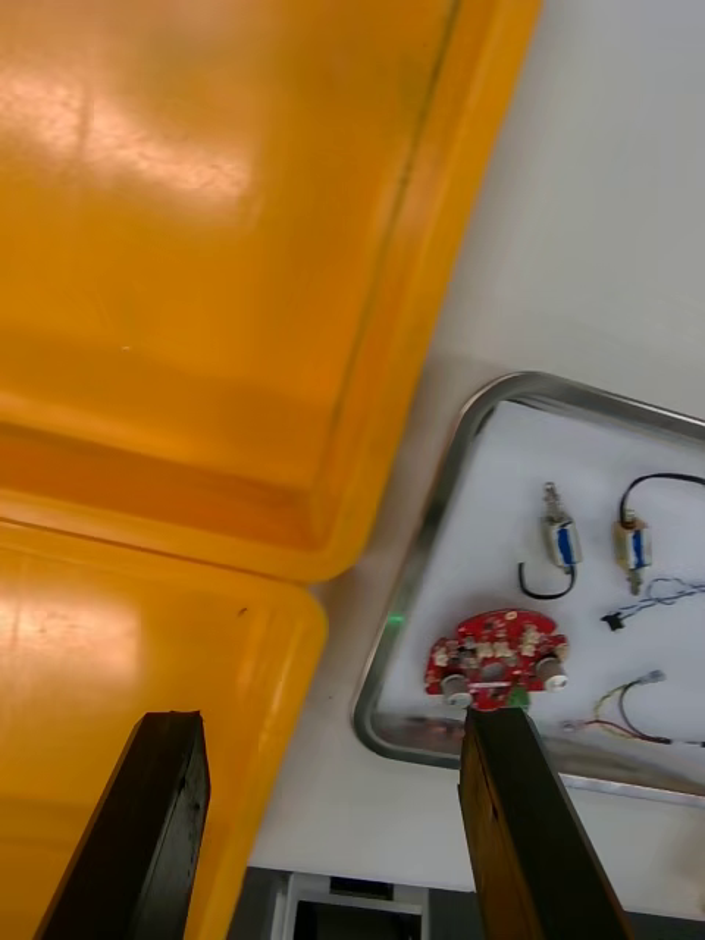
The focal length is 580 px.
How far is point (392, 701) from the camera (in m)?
0.382
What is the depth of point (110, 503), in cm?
26.7
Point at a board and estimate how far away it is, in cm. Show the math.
Location: (495, 658)
Edge pixels: (428, 660), (563, 660)
Apparent size = 563 - 428 = 135 px
Physical size ≈ 9.0 cm
Depth = focal length · physical size / apparent size = 580 · 9.0 / 135 = 38.7 cm
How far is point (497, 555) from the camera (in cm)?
35.5
